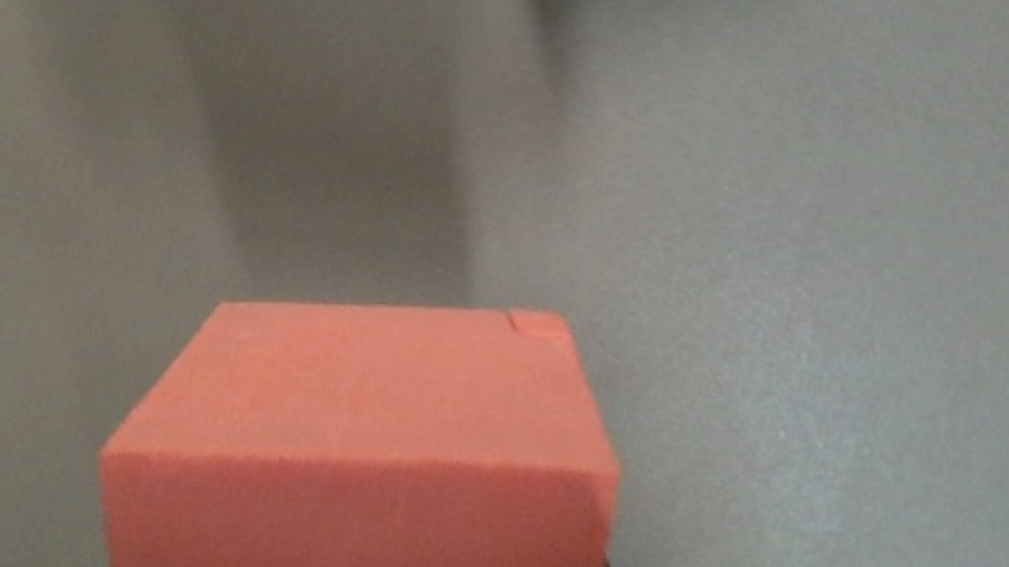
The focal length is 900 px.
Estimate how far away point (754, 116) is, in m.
0.229
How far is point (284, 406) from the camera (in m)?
0.117
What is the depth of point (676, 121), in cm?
23.2
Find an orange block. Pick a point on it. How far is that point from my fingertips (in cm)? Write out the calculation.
Where the fingertips would meet: pixel (379, 564), depth ~ 16.4 cm
Orange block: pixel (360, 499), depth ~ 10.6 cm
Ahead = object depth - fingertip depth = 10.6 - 16.4 = -5.8 cm
Right of the fingertips ~ 0.1 cm
Down from the fingertips ~ -3.0 cm
Total distance = sqrt(ahead**2 + right**2 + down**2) = sqrt((-5.8)**2 + 0.1**2 + (-3.0)**2) = 6.5 cm
